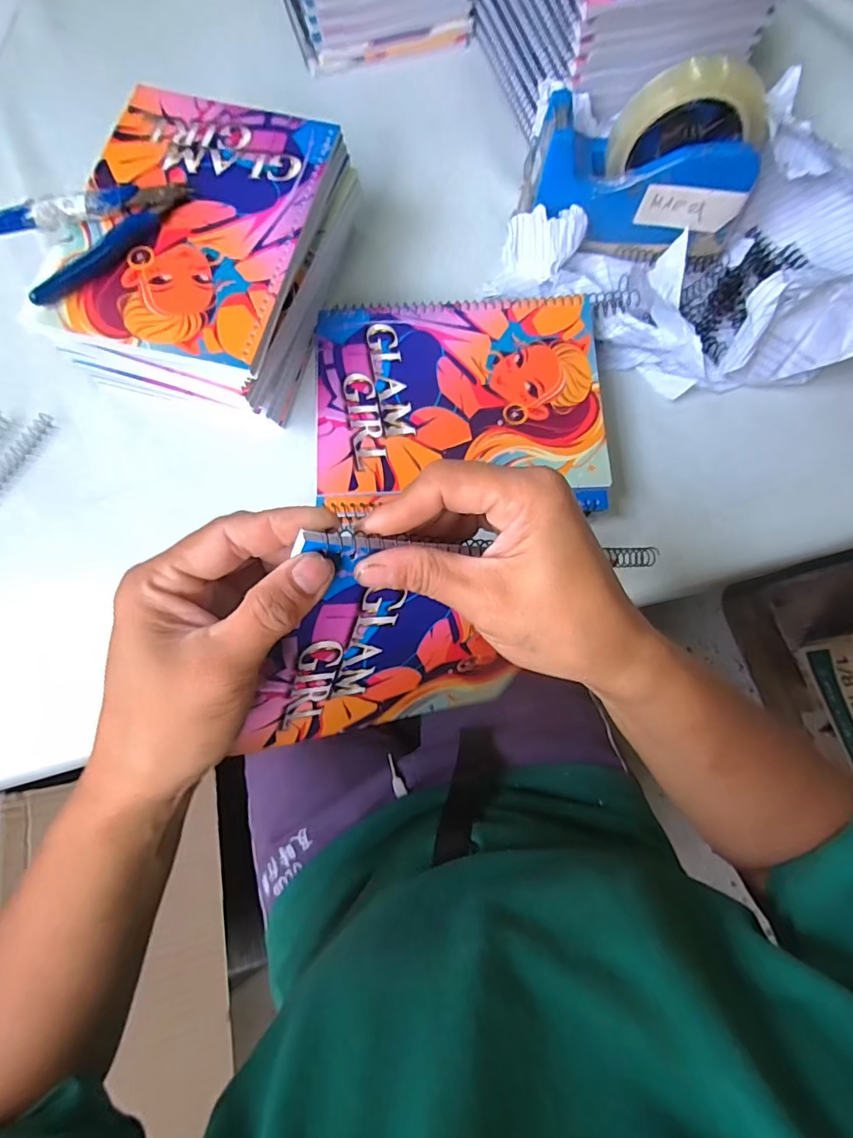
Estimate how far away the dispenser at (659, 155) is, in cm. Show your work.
Edges: (528, 162), (760, 162)
Real span: about 17.0 cm
Apparent span = 760 - 528 = 232 px
Focal length: about 520 px
Depth = focal length * real span / apparent span = 520 * 17.0 / 232 = 38.1 cm
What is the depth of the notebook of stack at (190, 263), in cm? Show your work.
Edges: (244, 106), (144, 351)
Real span: about 17.0 cm
Apparent span = sqrt((244 - 144)^2 + (351 - 106)^2) = 265 px
Depth = focal length * real span / apparent span = 520 * 17.0 / 265 = 33.4 cm
